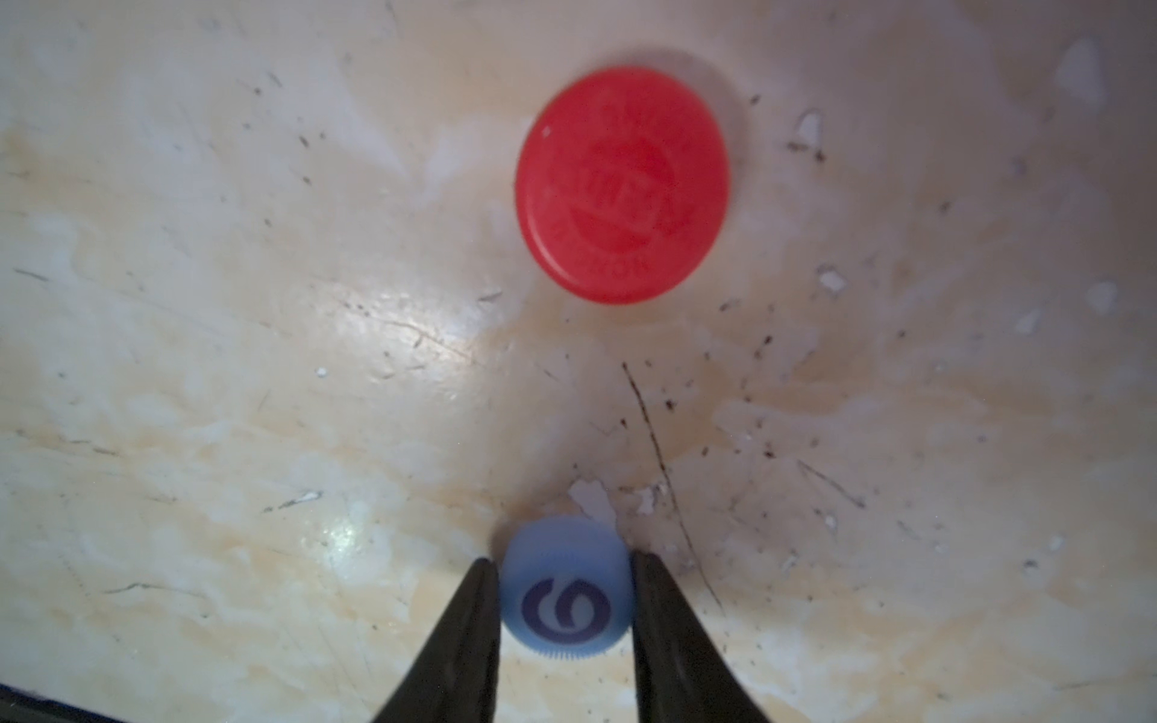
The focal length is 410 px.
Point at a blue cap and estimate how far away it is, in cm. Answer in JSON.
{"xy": [564, 578], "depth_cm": 8.3}
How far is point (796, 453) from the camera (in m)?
0.083
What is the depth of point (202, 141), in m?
0.069
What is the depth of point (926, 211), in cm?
6.6
